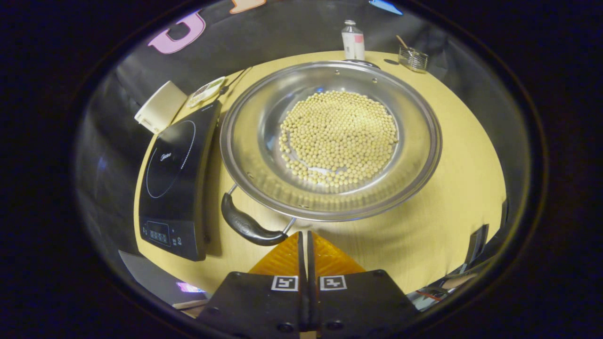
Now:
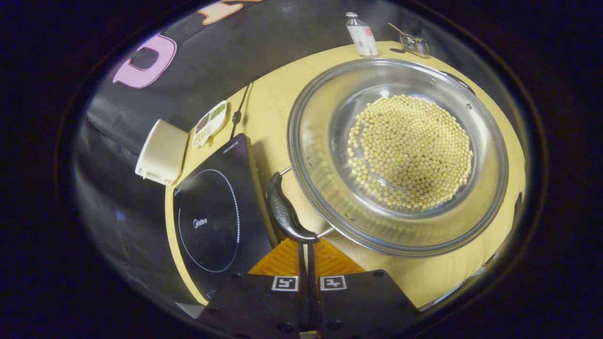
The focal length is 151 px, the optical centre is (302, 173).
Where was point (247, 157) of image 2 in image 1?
[211, 115]
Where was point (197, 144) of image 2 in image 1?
[190, 105]
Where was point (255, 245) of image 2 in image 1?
[187, 170]
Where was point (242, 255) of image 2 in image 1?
[177, 177]
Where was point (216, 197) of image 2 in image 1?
[182, 139]
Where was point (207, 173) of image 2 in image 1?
[185, 123]
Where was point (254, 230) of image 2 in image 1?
[191, 160]
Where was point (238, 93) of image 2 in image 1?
[237, 73]
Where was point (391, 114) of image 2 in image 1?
[326, 102]
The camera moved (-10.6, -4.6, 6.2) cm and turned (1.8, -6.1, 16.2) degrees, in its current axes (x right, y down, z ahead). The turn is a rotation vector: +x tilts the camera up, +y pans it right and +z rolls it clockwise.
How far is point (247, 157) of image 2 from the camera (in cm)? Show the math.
Match in image 1: (211, 115)
Lens distortion: too large to triangulate
Depth by eye ≈ 20.5 cm
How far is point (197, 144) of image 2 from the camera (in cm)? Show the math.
Match in image 1: (190, 105)
Lens distortion: too large to triangulate
Depth by eye ≈ 35.9 cm
